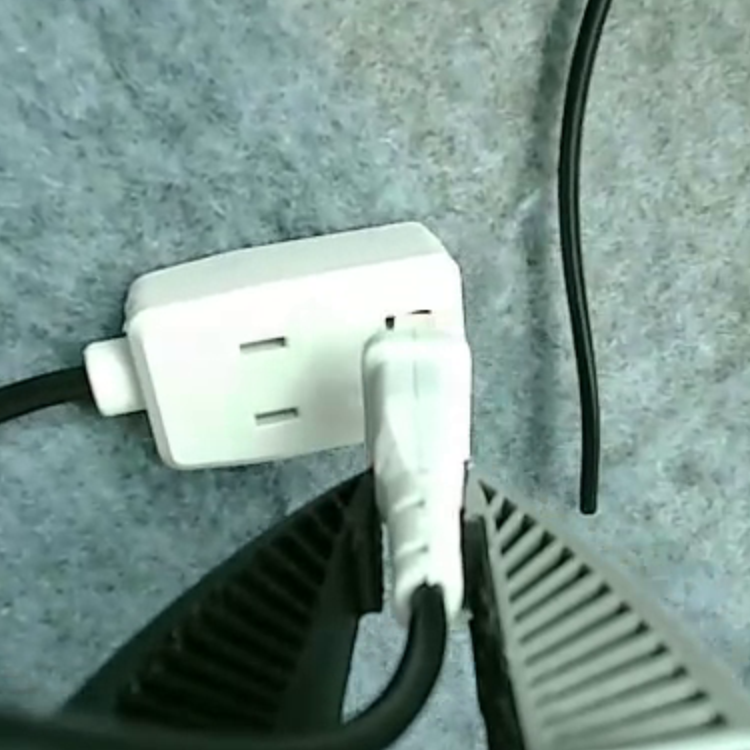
A grasp on the white two-prong plug at (417,417) requires a jaw opening of about 12mm.
The maximum extent of the white two-prong plug at (417,417) is roughly 34mm.
The depth of the white outlet block at (275,349) is 133mm.
